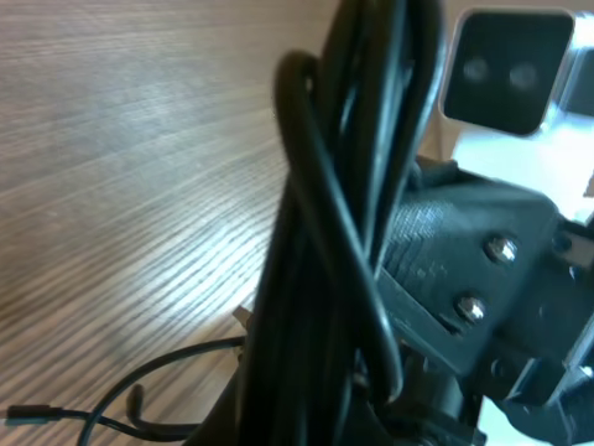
Could you check if the spot at pixel (97, 358) is closer to the camera than 0.49 m? (yes/no)

Yes

Compare the depth of the spot at pixel (317, 162) and the spot at pixel (459, 325); which is closer to the camera?

The spot at pixel (317, 162)

Compute the depth of the spot at pixel (464, 217) in camera coordinates. No need to be exact.

Approximately 0.12 m

